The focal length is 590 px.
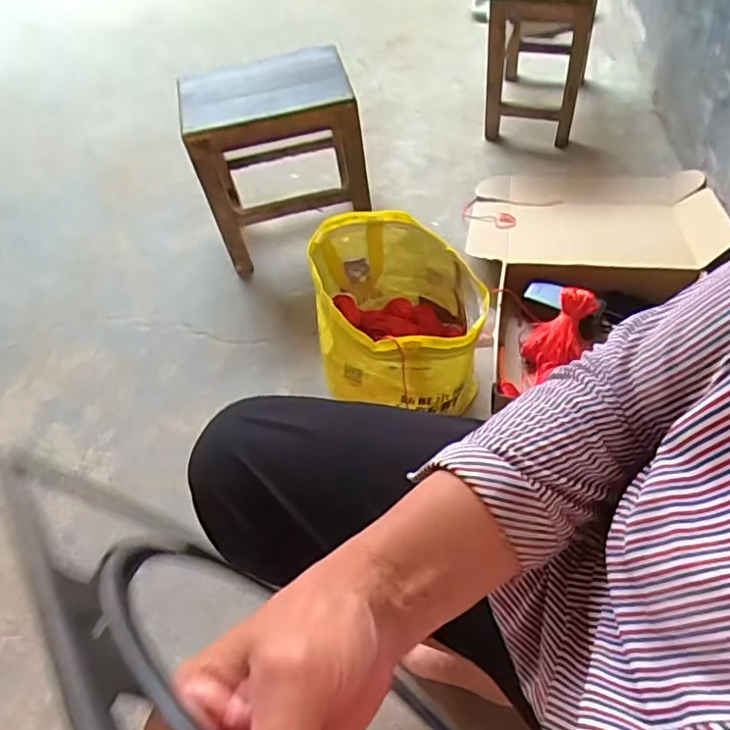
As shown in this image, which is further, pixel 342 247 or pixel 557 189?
pixel 557 189

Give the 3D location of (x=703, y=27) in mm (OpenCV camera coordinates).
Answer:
(570, -567, 979)

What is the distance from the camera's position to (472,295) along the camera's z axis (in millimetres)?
755

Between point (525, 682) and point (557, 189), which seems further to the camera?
point (557, 189)

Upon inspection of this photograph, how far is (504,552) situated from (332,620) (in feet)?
0.376

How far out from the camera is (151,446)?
0.939 metres

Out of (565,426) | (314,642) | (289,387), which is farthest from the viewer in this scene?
(289,387)

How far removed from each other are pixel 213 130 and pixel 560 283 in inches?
23.64

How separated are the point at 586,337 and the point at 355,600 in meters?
0.781

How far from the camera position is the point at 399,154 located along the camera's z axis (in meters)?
1.257

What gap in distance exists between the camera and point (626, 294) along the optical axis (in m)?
0.980

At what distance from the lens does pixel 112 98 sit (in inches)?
59.08

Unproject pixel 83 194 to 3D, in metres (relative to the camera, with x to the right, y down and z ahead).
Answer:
(-0.592, -0.358, 1.298)

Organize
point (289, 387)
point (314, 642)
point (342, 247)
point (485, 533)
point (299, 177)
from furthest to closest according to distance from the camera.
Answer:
point (299, 177)
point (289, 387)
point (342, 247)
point (485, 533)
point (314, 642)

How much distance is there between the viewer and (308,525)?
44.6 cm

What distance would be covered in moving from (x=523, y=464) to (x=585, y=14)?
3.763ft

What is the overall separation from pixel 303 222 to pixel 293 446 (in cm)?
68.2

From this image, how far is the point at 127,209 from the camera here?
1253 mm

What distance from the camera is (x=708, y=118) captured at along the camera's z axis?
977 millimetres

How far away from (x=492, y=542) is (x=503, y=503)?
20mm

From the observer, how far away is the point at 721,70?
3.038 ft

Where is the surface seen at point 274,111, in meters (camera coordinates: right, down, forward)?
(-0.137, -0.389, 0.931)

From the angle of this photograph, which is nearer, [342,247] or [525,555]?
[525,555]
